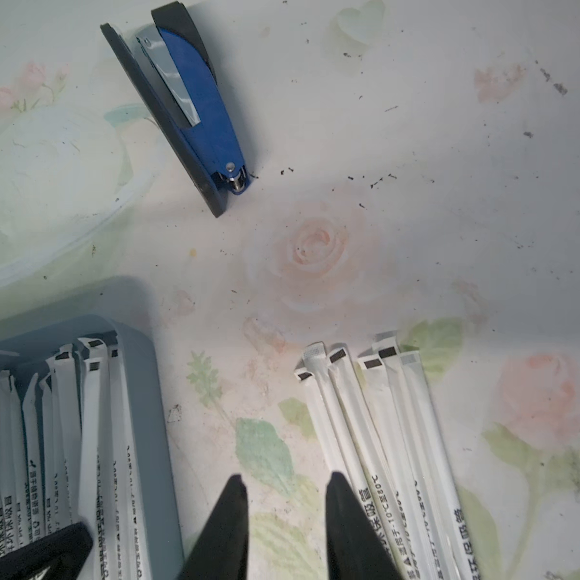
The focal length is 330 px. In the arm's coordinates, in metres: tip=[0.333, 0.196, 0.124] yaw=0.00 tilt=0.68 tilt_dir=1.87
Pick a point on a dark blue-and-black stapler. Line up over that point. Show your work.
Dark blue-and-black stapler: at (194, 122)
Spot straight below the gripper: (319, 421)
Gap right in the picture ~ -0.081 m
Gap up in the picture ~ 0.184 m
Picture right, in the arm's axes = (cos(yaw), sin(yaw)) = (cos(0.00), sin(0.00)) = (1.000, 0.000)
Picture up, in the arm's axes = (-sin(yaw), cos(yaw)) = (0.000, 1.000)
Move = gap right * picture right + gap up * picture up = -0.081 * (1.000, 0.000) + 0.184 * (0.000, 1.000) = (-0.081, 0.184) m
Target = tip + move = (0.333, 0.196) + (-0.081, 0.184) = (0.252, 0.380) m
Length of the move = sqrt((-0.081)**2 + 0.184**2) = 0.201 m
Lined up before moving (within 0.02 m)? 0.201 >= 0.02, so no
